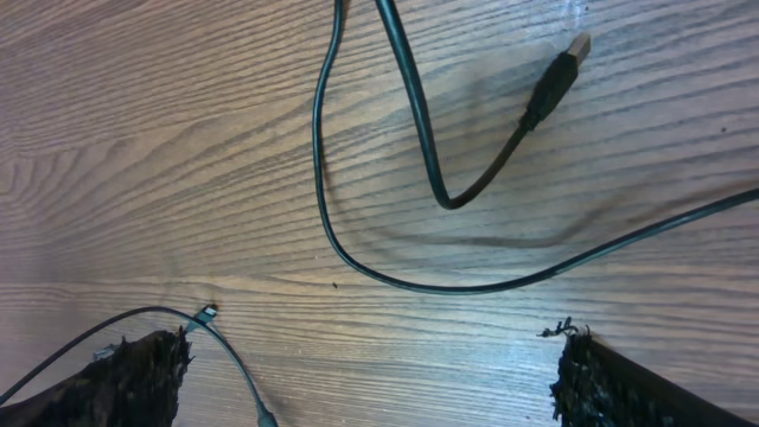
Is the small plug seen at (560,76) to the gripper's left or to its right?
right
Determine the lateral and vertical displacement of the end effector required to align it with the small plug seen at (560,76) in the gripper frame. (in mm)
right by 84 mm, up by 54 mm
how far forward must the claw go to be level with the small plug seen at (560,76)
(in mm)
114 mm
